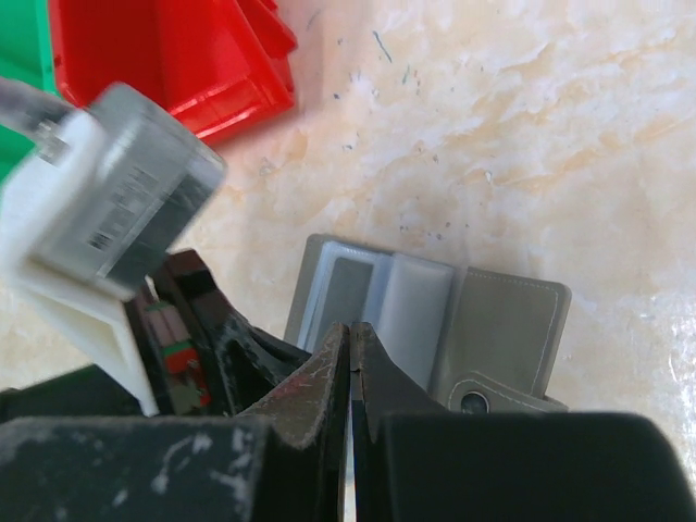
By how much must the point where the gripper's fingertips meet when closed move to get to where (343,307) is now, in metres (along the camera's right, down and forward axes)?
(-0.004, 0.004, 0.110)

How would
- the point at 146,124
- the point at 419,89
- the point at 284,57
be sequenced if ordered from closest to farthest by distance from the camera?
the point at 146,124 → the point at 419,89 → the point at 284,57

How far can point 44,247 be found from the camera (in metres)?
0.108

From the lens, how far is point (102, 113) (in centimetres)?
10.8

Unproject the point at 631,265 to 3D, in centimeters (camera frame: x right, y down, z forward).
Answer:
(12.8, 0.2, 20.6)

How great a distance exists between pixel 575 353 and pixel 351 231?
132 mm

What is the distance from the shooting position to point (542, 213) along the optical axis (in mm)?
225

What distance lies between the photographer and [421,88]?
10.26 inches

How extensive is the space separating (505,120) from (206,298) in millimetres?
172

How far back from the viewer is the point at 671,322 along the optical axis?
197mm

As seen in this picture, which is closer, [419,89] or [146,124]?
[146,124]

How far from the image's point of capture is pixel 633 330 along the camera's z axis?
0.665 feet

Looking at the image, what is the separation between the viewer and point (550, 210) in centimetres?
22.4

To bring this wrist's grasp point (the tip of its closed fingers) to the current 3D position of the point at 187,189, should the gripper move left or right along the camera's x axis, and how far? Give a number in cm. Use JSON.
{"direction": "left", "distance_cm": 4.1}

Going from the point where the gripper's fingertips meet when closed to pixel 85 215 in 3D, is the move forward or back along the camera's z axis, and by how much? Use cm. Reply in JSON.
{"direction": "back", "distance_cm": 4.0}

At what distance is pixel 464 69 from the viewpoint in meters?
0.251

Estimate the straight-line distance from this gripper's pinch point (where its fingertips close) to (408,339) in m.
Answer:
0.073

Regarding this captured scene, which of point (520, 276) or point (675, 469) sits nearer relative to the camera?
point (675, 469)

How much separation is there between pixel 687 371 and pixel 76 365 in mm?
383

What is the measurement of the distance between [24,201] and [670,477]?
4.97 inches

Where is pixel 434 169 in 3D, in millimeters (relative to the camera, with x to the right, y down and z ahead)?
(47, -49, 252)

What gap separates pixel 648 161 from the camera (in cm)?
20.8

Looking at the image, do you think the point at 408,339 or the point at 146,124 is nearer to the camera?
the point at 146,124

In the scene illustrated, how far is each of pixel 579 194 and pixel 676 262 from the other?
0.168 ft

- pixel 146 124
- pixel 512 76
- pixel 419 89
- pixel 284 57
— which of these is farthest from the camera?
pixel 284 57

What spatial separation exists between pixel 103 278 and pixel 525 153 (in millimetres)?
196

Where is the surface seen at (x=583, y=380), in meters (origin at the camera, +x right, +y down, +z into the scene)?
(0.107, 0.054, 0.209)
